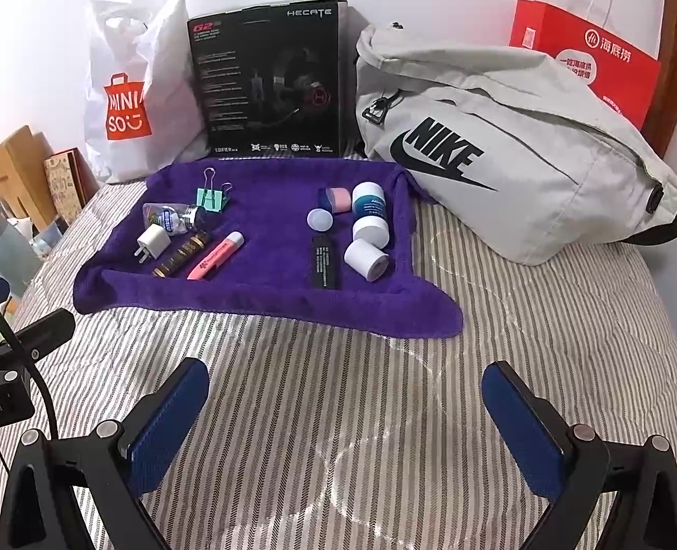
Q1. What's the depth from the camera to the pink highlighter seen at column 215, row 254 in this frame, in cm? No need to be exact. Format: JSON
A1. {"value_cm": 31}

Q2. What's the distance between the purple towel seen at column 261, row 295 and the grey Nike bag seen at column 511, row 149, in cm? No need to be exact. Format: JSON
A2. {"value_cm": 26}

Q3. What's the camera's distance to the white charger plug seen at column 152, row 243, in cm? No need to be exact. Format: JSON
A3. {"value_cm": 31}

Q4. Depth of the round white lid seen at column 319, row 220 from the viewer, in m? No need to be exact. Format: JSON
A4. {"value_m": 0.33}

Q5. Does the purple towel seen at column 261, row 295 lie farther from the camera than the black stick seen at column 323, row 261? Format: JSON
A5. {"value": false}

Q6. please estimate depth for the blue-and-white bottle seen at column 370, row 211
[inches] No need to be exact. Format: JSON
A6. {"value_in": 12}

